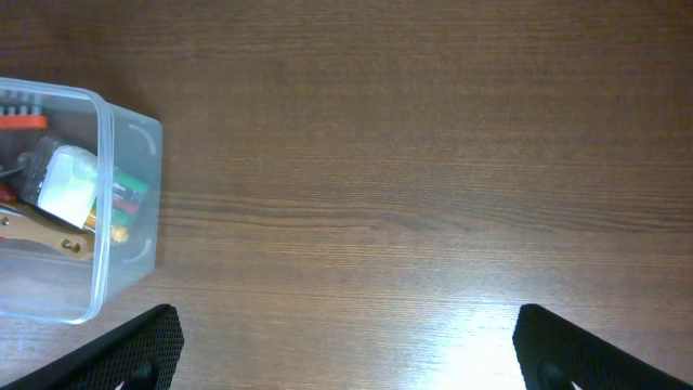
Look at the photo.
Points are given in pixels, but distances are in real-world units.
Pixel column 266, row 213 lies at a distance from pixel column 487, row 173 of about 23 cm.
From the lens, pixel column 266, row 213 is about 36 cm away.
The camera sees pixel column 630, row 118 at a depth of 34 cm.
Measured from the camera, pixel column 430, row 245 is 36 cm away.
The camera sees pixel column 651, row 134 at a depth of 34 cm.
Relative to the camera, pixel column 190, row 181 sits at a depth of 36 cm.
